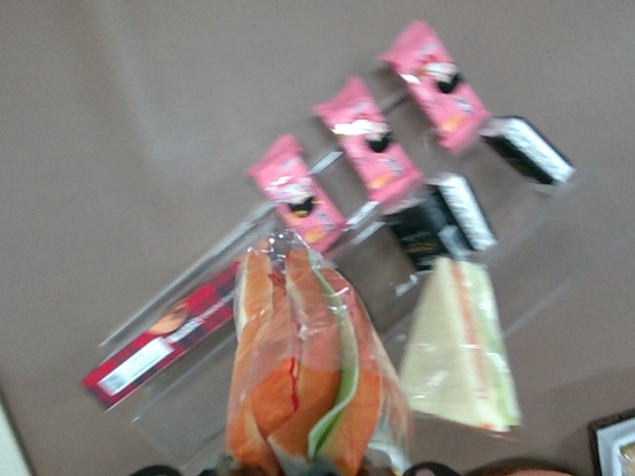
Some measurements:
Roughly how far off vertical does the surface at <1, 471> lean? 89 degrees
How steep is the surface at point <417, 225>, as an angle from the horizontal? 53 degrees
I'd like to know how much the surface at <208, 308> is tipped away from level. 1 degree
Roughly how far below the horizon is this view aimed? 83 degrees
